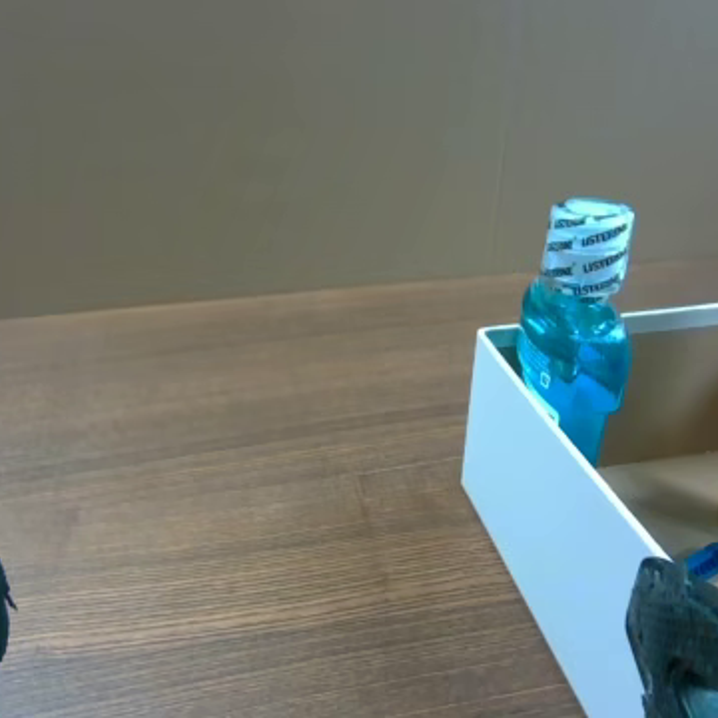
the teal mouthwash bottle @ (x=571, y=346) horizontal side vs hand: right
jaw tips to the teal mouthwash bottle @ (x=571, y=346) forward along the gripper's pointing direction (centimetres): 16.2
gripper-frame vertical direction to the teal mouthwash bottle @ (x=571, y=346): down
